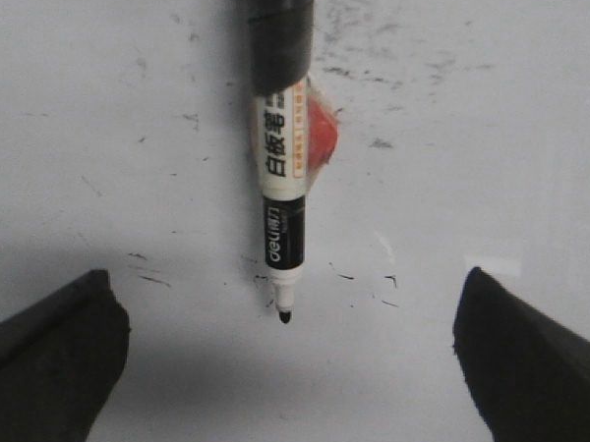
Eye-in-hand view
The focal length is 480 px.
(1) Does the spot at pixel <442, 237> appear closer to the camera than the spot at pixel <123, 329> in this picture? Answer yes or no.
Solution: no
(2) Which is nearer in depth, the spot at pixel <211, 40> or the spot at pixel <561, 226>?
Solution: the spot at pixel <211, 40>
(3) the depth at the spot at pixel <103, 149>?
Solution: ~174 mm
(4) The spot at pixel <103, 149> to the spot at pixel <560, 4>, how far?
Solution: ~157 mm
